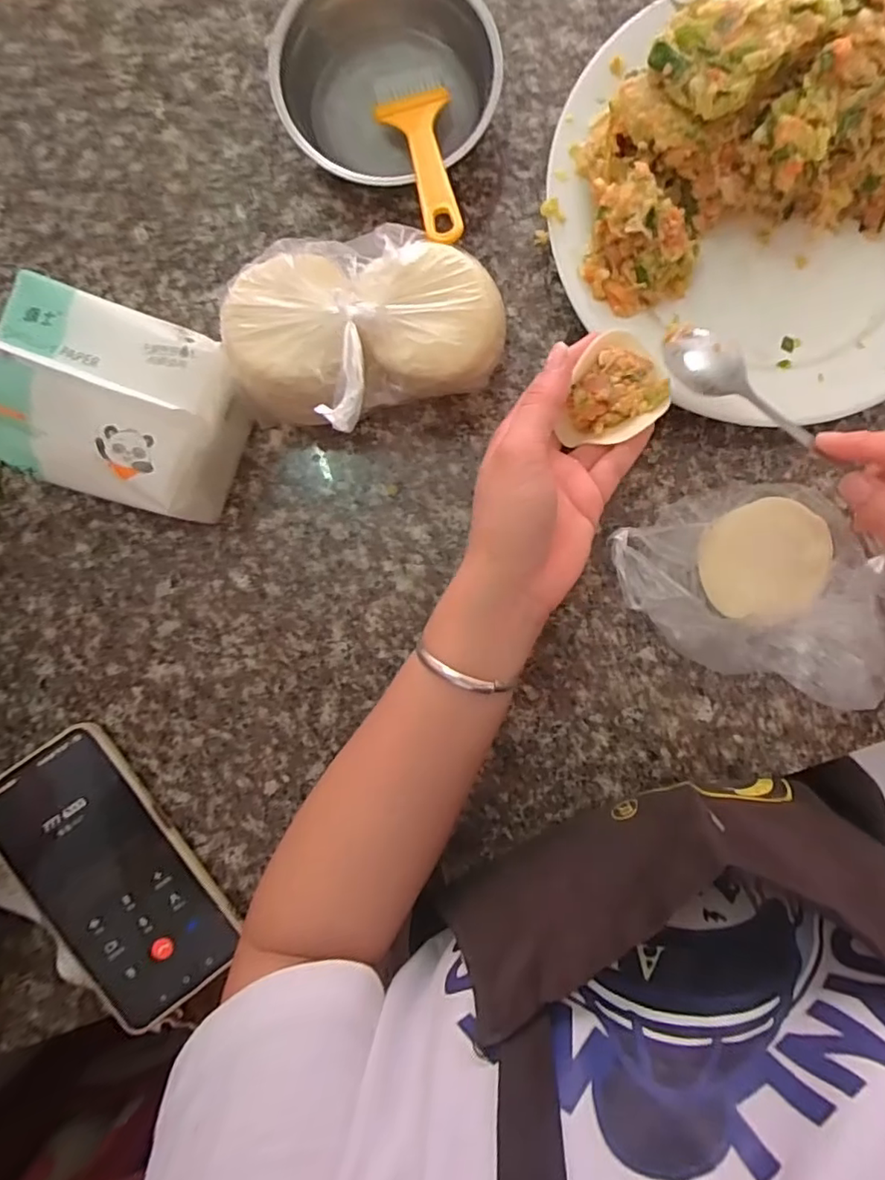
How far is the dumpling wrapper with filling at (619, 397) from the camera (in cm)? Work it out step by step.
Edge pixels: (613, 331), (613, 445)
True span across the view: about 6.2 cm
Span in pixels = 445 - 331 = 114 px
Focal length: about 580 px
Distance = focal length * true span / span in pixels = 580 * 6.2 / 114 = 31.5 cm
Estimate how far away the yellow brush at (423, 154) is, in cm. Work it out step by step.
Edge pixels: (425, 90), (442, 243)
True span across the view: about 8.3 cm
Span in pixels = sqrt((442 - 425)^2 + (243 - 90)^2) = 154 px
Distance = focal length * true span / span in pixels = 580 * 8.3 / 154 = 31.3 cm
